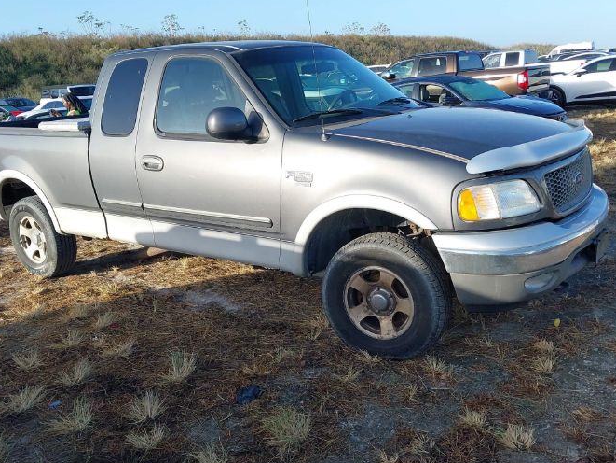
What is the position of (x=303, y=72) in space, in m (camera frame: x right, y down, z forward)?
(-0.03, -1.16, 4.27)

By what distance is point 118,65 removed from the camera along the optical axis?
465cm

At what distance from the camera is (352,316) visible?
3624 millimetres

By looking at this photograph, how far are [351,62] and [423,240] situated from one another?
1792 mm

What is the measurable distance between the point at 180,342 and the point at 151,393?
0.73m

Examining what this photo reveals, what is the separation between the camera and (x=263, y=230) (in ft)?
12.9

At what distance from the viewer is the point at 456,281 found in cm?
322

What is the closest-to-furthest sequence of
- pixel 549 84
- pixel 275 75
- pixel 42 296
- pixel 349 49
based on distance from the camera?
pixel 275 75 < pixel 42 296 < pixel 549 84 < pixel 349 49

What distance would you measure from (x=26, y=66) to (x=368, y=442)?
3801cm

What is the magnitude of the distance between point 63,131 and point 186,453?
3.22m

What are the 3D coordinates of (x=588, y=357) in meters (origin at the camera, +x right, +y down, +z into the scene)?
(1.69, 0.76, 3.50)

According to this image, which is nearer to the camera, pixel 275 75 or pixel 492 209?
pixel 492 209

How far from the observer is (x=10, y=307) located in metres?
5.10

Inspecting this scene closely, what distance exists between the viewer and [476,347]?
3.75 metres

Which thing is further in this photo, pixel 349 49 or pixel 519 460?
pixel 349 49

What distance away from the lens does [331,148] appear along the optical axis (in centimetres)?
351

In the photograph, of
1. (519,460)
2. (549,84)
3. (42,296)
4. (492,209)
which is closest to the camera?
(519,460)

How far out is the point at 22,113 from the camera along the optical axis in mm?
18179

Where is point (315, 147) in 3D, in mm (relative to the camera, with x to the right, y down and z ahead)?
(46, -517, 3581)

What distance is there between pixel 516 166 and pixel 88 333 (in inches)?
128

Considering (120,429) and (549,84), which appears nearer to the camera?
(120,429)

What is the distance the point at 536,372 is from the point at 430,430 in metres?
0.85

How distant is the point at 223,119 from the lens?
143 inches
